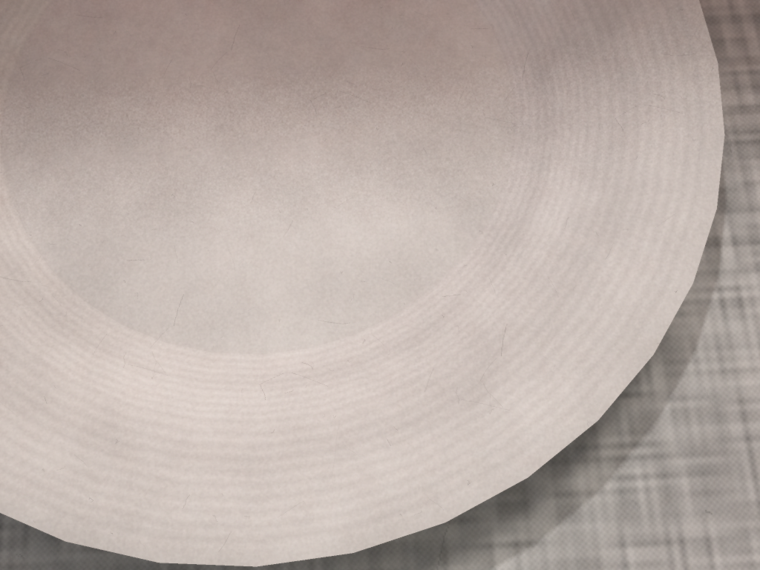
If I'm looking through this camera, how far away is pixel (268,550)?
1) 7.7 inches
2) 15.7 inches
1
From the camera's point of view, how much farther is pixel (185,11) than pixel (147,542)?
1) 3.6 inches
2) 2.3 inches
2
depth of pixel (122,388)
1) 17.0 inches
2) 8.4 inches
2
